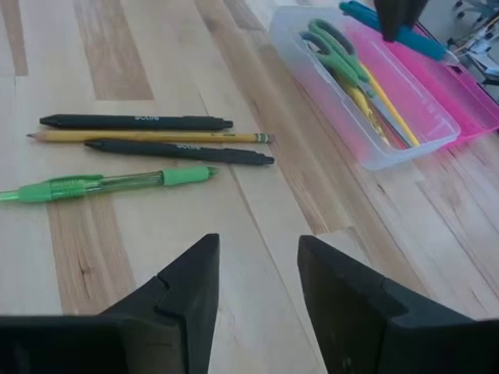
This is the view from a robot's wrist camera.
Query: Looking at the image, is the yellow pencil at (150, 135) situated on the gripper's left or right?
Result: Left.
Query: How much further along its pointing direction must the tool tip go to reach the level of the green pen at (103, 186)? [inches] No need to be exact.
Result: ~4 inches.
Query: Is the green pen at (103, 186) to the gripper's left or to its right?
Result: Left.
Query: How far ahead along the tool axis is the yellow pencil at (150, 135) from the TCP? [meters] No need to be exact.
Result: ~0.16 meters.
